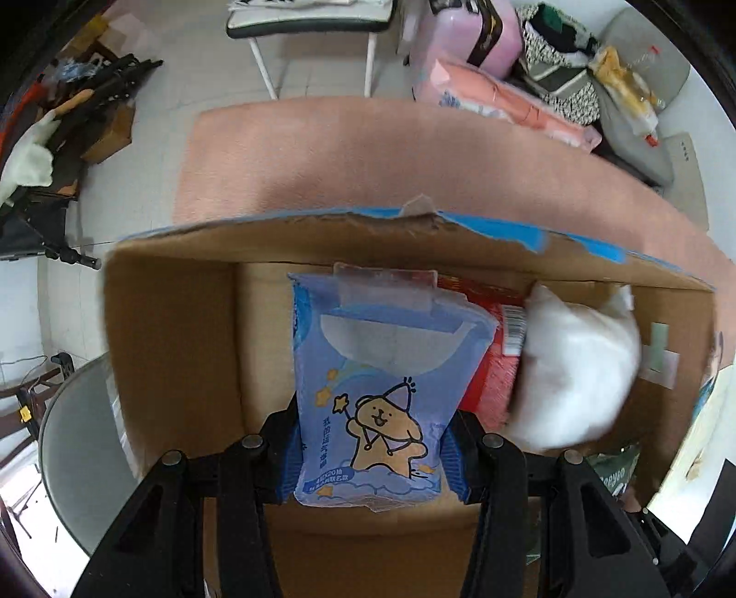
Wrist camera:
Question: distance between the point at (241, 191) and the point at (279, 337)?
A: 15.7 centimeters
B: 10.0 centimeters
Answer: B: 10.0 centimeters

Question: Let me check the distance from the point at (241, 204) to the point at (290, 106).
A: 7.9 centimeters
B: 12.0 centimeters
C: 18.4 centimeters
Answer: A: 7.9 centimeters

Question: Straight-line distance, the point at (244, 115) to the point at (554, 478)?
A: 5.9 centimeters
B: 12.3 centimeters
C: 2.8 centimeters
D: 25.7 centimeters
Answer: D: 25.7 centimeters

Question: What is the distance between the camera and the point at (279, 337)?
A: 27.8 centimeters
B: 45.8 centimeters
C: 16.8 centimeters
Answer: C: 16.8 centimeters

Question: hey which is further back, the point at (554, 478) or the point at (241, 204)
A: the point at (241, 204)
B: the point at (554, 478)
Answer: A: the point at (241, 204)

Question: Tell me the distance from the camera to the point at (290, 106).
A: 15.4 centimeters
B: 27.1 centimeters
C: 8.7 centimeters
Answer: A: 15.4 centimeters

